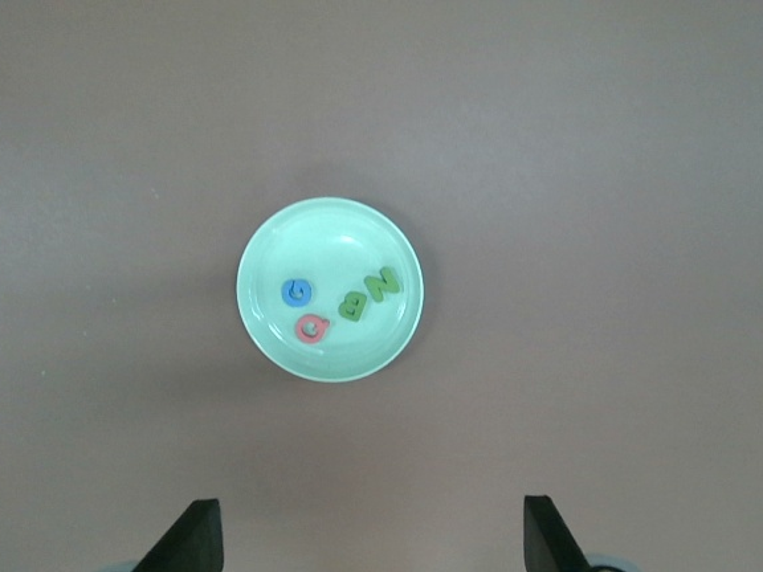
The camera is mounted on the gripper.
Q1. Vertical misalignment, gripper frame, to the pale mint plate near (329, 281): how much and which way? (in m)
A1. up 0.055

Q2. How far forward of the tool tip is the pale mint plate, along the tool axis? (in m) Just the number.
A2. 0.413

Q3. Does the pale mint plate lie on the left-hand or right-hand side of the gripper?
A3. left

